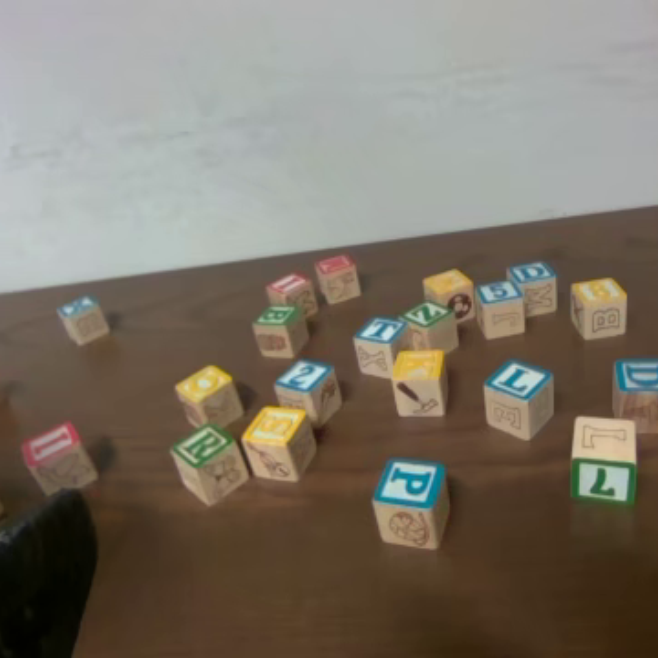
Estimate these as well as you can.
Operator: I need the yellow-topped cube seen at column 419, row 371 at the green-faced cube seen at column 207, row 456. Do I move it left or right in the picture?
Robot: left
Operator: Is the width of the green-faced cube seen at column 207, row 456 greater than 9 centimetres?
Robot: No.
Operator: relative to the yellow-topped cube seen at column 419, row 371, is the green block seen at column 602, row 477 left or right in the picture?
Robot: right
